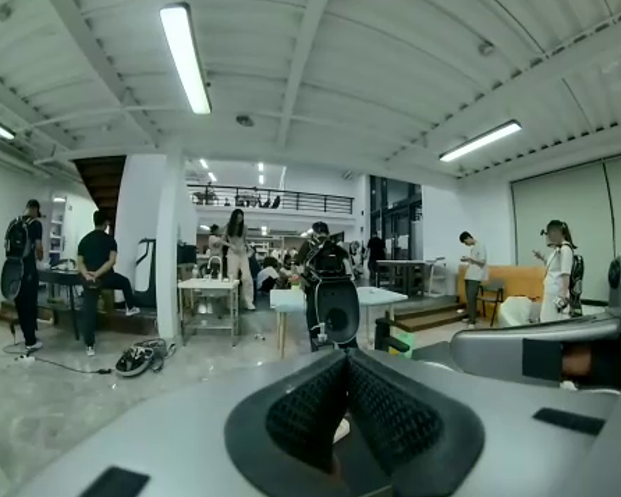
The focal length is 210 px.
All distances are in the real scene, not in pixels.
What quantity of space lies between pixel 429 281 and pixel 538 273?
227.1 centimetres

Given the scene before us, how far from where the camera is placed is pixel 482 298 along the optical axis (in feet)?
9.927

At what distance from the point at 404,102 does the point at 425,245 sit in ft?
12.218

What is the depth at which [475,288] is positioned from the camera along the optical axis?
2894 mm

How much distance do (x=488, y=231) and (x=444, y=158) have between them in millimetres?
2115

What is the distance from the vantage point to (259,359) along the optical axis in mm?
2321

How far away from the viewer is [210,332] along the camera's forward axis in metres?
3.100

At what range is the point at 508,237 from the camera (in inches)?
116.59

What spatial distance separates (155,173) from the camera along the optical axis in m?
3.192

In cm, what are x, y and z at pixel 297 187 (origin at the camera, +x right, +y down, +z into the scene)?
(-36.3, -158.8, 539.3)

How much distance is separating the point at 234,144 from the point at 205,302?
264.5 cm

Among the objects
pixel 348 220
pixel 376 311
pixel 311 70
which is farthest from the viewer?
pixel 348 220

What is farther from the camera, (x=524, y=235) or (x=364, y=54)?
(x=524, y=235)

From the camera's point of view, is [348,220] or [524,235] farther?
[348,220]

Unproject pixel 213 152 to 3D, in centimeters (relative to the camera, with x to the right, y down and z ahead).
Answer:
(-152.1, -146.2, 303.0)

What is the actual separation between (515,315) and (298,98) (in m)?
4.075

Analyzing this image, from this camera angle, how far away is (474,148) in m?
2.152

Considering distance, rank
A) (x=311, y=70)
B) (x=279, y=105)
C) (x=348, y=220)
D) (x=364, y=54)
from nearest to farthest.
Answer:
(x=364, y=54) < (x=311, y=70) < (x=279, y=105) < (x=348, y=220)

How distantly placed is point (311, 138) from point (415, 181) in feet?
7.322

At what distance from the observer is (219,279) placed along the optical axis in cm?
295.7

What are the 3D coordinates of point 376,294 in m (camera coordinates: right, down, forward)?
(0.793, 0.565, 2.436)

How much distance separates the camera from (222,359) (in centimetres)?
228.0

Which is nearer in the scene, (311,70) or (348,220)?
(311,70)
